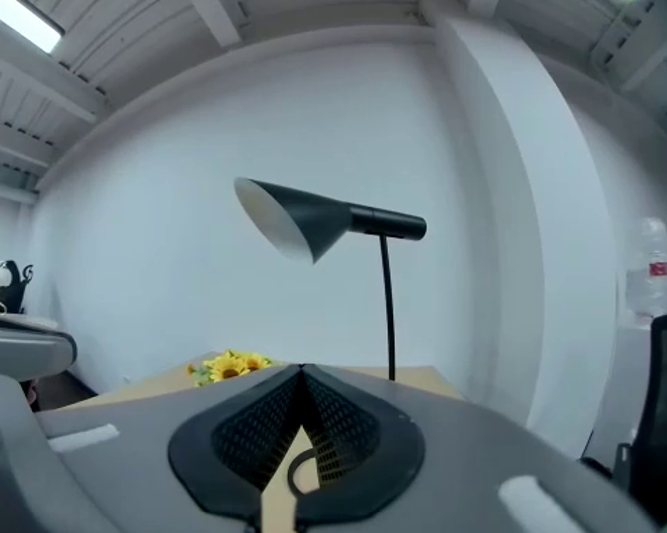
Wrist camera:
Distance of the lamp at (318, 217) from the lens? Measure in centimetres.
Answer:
24.2 centimeters
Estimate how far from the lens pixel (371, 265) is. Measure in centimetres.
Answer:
86.9 centimeters
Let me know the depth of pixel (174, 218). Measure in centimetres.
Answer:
96.8 centimeters
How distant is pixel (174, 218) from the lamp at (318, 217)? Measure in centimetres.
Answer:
115.9 centimeters
